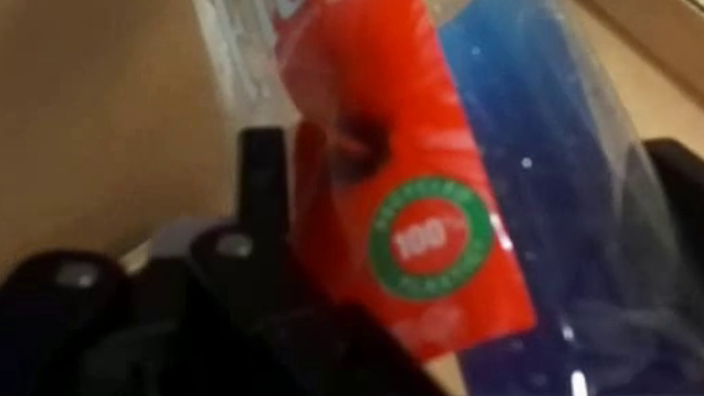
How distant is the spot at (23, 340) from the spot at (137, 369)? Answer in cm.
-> 1.5 cm
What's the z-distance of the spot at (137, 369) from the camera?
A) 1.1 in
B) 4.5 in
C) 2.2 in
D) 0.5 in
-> B
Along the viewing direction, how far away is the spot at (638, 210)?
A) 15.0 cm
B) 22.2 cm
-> A
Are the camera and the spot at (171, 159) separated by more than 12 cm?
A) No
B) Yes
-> B
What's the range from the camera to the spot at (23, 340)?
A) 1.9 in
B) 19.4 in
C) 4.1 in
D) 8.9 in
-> C
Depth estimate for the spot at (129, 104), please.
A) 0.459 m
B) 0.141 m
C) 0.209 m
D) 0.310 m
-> D
